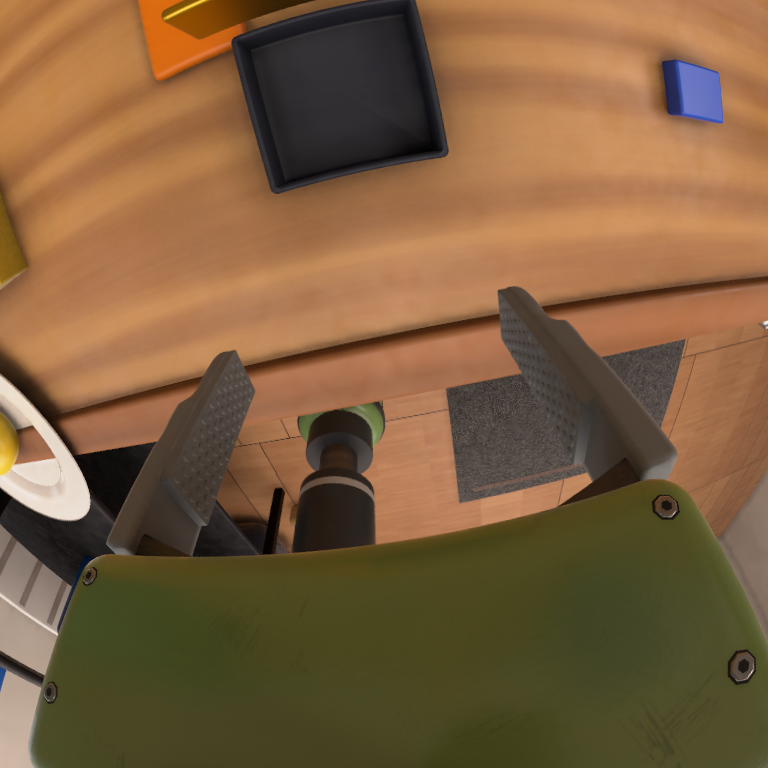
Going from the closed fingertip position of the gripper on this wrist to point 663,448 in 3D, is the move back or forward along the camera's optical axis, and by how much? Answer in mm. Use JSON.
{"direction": "back", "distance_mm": 86}

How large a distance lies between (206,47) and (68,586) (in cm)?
187.1

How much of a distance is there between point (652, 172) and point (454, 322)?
0.153 metres

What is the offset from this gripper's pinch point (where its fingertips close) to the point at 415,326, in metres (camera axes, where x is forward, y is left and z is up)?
(0.064, -0.024, 0.016)

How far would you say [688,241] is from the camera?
17.7cm

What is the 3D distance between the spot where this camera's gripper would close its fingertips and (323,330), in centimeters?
7.0

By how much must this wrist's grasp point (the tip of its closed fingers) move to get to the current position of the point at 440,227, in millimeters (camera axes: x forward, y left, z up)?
(32, -35, 63)

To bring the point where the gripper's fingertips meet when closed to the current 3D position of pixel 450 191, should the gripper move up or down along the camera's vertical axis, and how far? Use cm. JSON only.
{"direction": "up", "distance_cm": 7.8}

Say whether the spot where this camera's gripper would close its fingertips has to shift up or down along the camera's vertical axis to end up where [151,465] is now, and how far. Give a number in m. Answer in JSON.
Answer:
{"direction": "down", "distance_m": 0.039}

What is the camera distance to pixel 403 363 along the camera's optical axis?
21.1 centimetres

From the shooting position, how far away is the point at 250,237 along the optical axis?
17.5 cm

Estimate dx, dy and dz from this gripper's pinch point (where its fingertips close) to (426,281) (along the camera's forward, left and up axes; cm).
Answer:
(4.9, -2.9, 3.8)

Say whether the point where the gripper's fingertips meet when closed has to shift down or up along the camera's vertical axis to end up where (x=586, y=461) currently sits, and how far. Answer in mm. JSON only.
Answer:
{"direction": "down", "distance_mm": 36}

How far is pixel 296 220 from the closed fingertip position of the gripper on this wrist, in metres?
0.079

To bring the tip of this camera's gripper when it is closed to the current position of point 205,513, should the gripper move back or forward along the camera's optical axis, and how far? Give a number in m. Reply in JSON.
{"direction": "back", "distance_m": 0.046}

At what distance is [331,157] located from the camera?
0.152 meters

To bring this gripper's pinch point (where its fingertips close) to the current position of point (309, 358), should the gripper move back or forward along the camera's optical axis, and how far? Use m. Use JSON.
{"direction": "forward", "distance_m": 0.064}

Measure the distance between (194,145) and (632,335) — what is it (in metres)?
0.274

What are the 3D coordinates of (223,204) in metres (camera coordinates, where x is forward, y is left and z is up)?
(0.163, 0.081, 0.090)

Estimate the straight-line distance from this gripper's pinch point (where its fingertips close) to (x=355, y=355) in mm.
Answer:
63
